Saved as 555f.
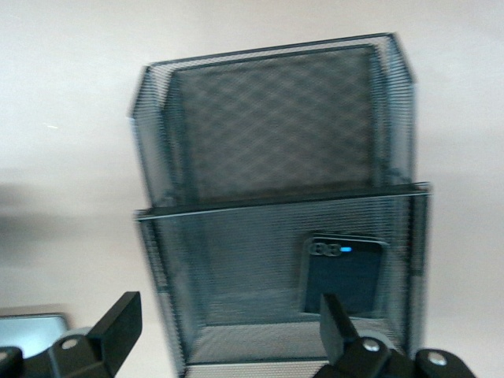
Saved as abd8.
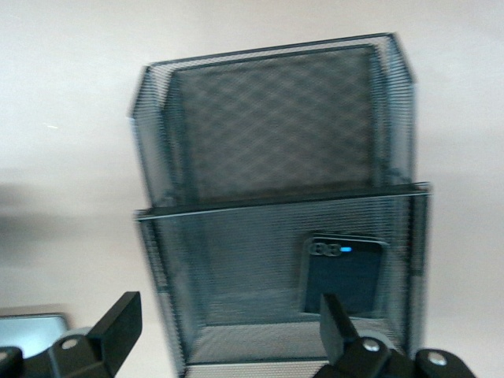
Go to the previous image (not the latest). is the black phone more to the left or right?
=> Right
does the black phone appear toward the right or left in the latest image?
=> Right
